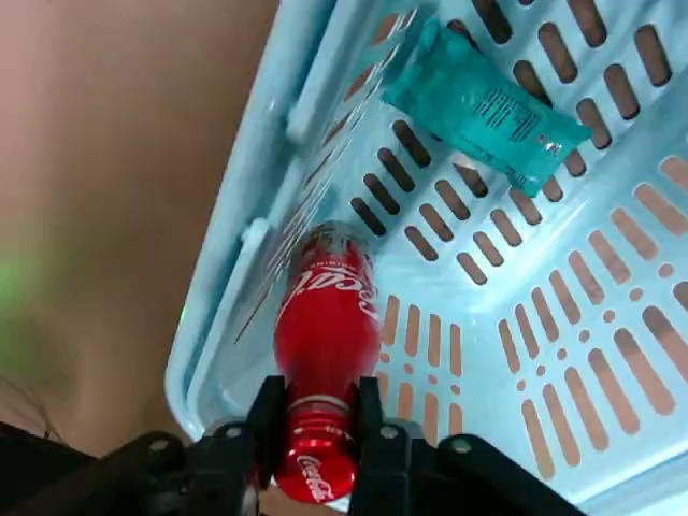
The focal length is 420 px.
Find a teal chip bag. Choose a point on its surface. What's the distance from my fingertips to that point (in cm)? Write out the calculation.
Where the fingertips would meet: pixel (323, 399), depth ≈ 15.6 cm
Teal chip bag: pixel (484, 101), depth ≈ 25.3 cm
Forward = object depth − fingertip depth = 25.3 − 15.6 = 9.7 cm
Right of the fingertips ≈ 9.3 cm
Down from the fingertips ≈ -15.0 cm
Straight-line distance = √(forward² + right² + down²) = √(9.7² + 9.3² + (-15.0)²) = 20.1 cm
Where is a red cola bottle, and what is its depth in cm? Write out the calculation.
Position in the image: (321, 323)
Opposite edges: (276, 356), (367, 374)
Apparent size = √((367 − 276)² + (374 − 356)²) = 93 px
True size ≈ 3.7 cm
Distance from the camera = focal length × true size ÷ apparent size = 420 × 3.7 ÷ 93 = 16.7 cm
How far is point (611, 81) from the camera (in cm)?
24.9
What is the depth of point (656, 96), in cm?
24.8
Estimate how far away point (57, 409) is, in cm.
56.5
